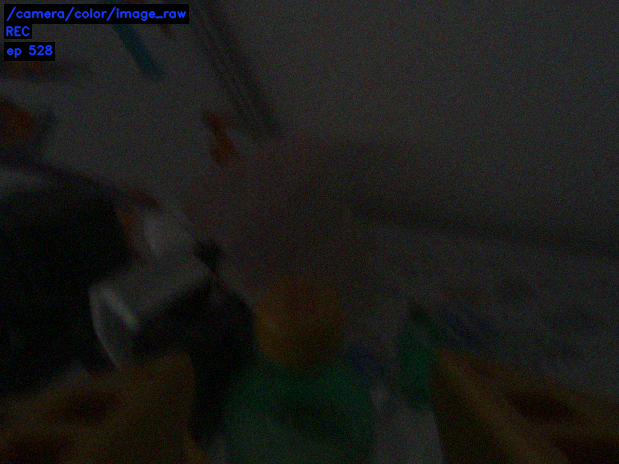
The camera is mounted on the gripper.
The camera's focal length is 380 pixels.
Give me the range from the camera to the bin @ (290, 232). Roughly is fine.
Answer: Approx. 523 mm.
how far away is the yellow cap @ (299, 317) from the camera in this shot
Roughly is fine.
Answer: Approx. 117 mm.
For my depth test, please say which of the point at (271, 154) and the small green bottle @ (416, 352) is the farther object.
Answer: The point at (271, 154).
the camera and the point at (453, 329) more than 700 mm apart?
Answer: No.
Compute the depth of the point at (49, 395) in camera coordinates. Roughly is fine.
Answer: Approx. 70 mm.
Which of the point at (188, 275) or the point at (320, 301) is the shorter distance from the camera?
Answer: The point at (320, 301).
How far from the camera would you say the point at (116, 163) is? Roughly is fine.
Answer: Approx. 743 mm.
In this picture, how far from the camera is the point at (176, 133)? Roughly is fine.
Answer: Approx. 814 mm.
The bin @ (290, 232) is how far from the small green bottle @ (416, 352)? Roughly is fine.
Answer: Approx. 241 mm.
